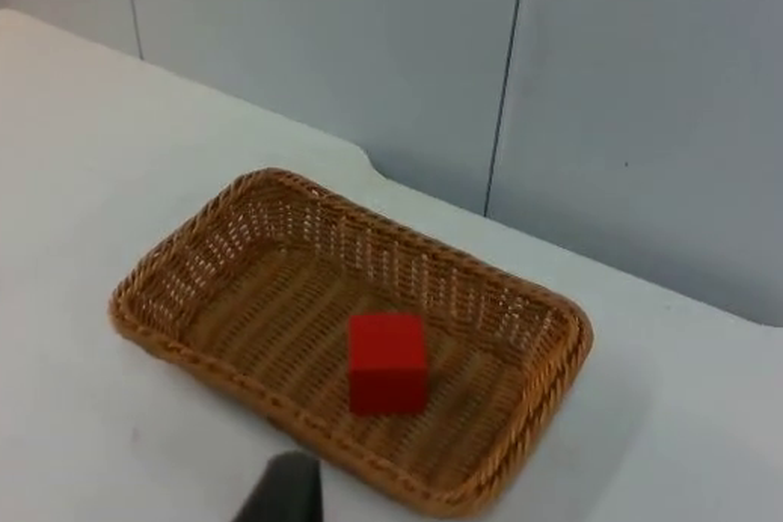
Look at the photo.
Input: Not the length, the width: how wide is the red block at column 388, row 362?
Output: 1.9 in
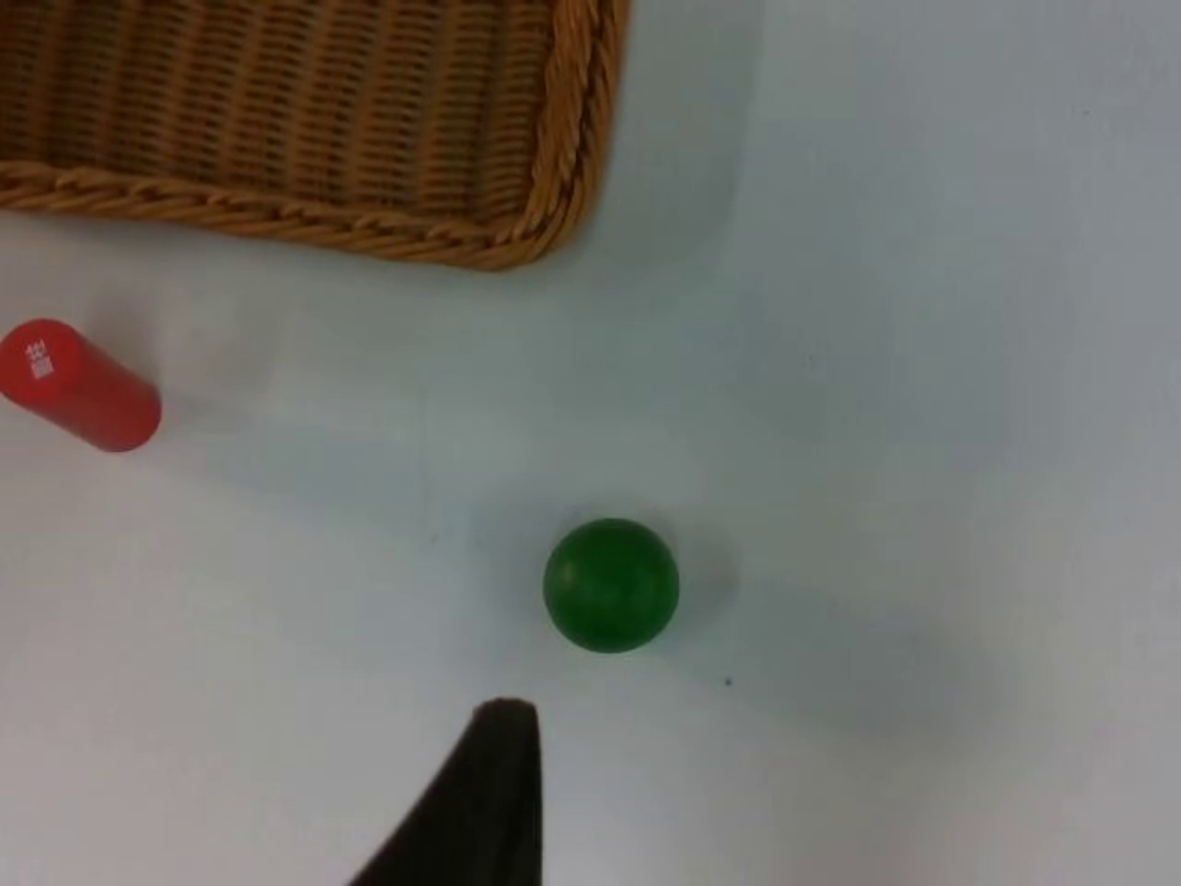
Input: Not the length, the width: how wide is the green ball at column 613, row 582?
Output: 1.7 in
